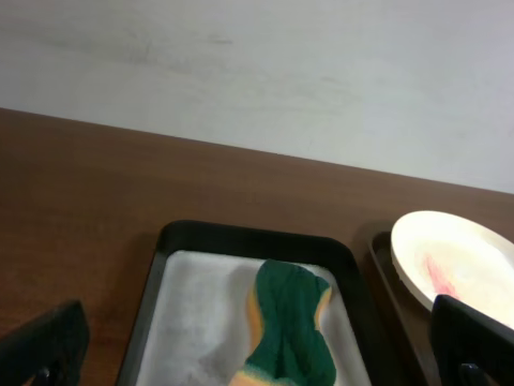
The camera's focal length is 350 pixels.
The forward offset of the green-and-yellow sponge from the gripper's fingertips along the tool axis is 9.7 cm.
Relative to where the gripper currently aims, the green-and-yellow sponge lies 2.1 cm to the right and 14.0 cm down.
